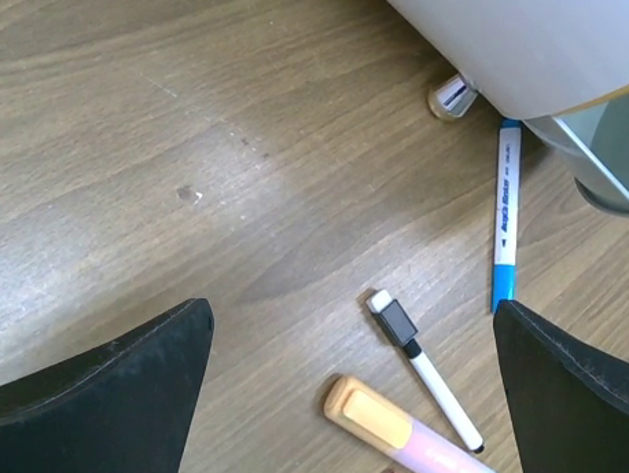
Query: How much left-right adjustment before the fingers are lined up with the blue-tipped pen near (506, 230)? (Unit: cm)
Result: Roughly 8.7 cm right.
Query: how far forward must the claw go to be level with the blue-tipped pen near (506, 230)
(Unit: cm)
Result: I'd say 13.6 cm.
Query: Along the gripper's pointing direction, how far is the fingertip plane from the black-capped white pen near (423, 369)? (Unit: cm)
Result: 5.5 cm.
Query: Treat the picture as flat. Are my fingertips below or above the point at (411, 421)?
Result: The fingertips appear above the point at (411, 421) in the picture.
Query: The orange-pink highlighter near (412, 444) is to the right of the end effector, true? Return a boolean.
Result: true
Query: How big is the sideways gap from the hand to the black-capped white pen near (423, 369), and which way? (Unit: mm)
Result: Just about 33 mm right.
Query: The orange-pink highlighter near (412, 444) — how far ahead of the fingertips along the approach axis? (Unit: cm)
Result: 1.7 cm ahead.
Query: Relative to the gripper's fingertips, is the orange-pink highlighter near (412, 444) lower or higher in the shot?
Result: The orange-pink highlighter near (412, 444) is lower in the shot.
